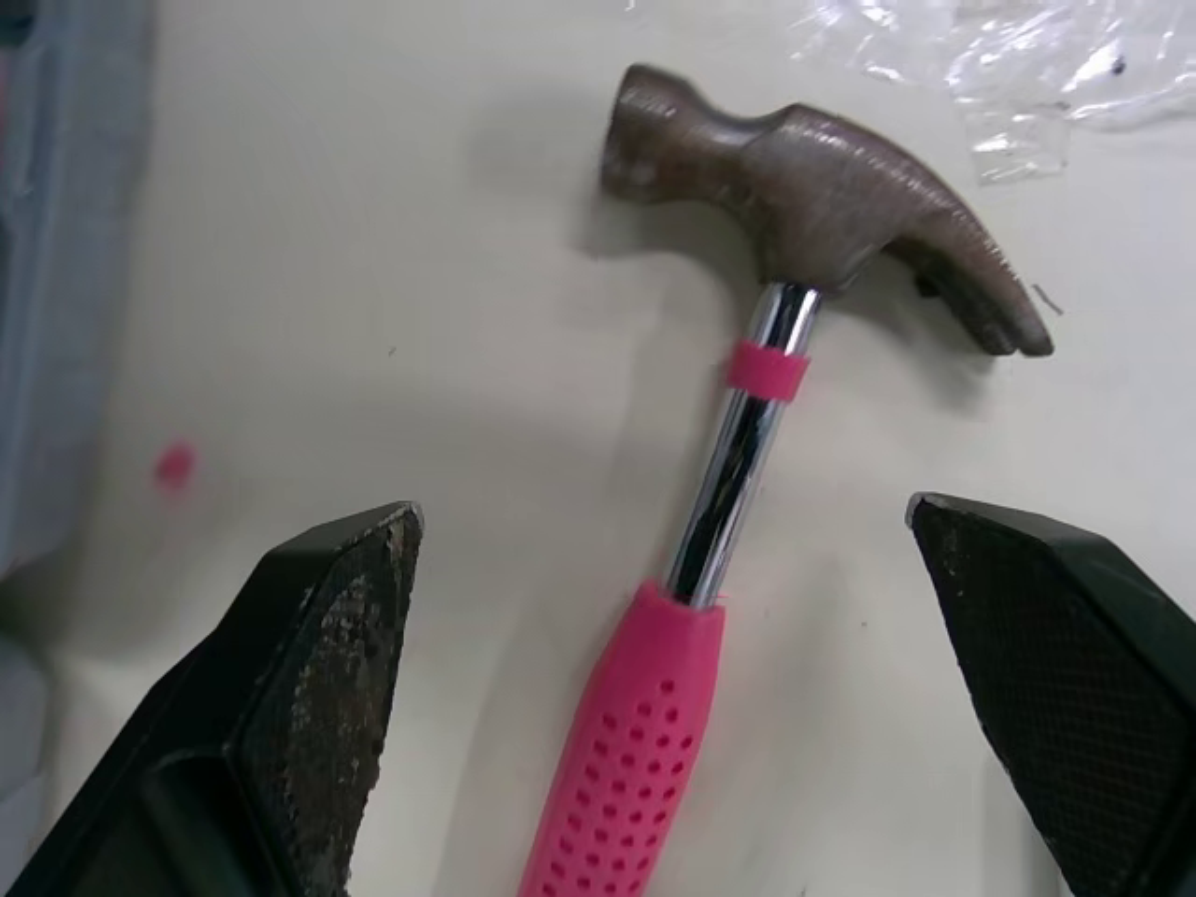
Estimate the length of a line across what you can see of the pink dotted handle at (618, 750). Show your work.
Physical span ≈ 2.1 cm
Edges: (570, 734), (689, 774)
Span in pixels = sqrt((689 - 570)^2 + (774 - 734)^2) = 126 px
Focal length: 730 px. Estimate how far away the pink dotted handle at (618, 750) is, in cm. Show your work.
Distance from the camera = focal length * physical span / span in pixels = 730 * 2.1 / 126 = 12.2 cm
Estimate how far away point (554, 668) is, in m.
0.126
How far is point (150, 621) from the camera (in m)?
0.123
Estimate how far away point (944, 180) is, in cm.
11.4
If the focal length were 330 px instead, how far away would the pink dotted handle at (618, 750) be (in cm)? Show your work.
Distance from the camera = focal length * physical span / span in pixels = 330 * 2.1 / 126 = 5.5 cm
